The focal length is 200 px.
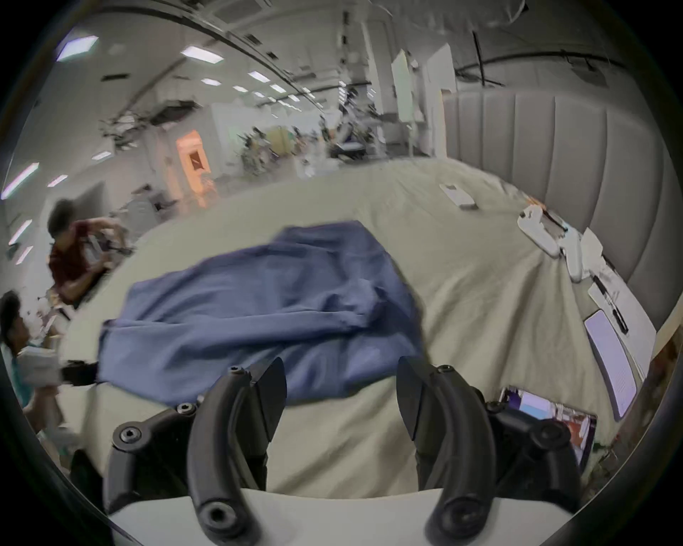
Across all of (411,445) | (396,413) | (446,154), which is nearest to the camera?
(411,445)

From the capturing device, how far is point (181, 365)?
0.169m

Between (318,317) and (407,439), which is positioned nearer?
(407,439)

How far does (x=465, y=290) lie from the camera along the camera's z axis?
0.199 metres

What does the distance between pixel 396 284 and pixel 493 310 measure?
0.367 feet

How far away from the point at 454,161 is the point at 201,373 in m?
0.873

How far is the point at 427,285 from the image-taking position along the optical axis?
21.5 centimetres

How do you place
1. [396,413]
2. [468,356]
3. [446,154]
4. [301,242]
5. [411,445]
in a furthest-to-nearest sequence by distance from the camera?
1. [446,154]
2. [301,242]
3. [468,356]
4. [396,413]
5. [411,445]

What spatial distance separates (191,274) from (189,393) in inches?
8.42

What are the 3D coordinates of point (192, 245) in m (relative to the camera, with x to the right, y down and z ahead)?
(-0.385, -0.071, 0.426)

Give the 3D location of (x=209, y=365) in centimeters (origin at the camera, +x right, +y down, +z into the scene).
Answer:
(-14.3, 10.0, 17.4)

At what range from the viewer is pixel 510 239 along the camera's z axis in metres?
0.248

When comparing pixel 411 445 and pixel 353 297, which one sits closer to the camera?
pixel 411 445

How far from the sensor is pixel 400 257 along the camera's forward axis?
10.15 inches

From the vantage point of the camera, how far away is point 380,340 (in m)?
0.169

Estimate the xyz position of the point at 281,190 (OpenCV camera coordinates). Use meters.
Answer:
(-0.197, -0.272, 0.608)

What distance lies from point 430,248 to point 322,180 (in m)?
0.468

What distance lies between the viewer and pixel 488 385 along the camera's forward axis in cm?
12.1

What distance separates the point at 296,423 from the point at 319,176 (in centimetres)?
68.9

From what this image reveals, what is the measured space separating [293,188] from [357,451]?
25.44 inches

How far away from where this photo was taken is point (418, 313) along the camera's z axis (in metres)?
0.190

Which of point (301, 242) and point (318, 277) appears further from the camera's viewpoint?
point (301, 242)

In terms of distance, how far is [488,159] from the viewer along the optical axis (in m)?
0.510
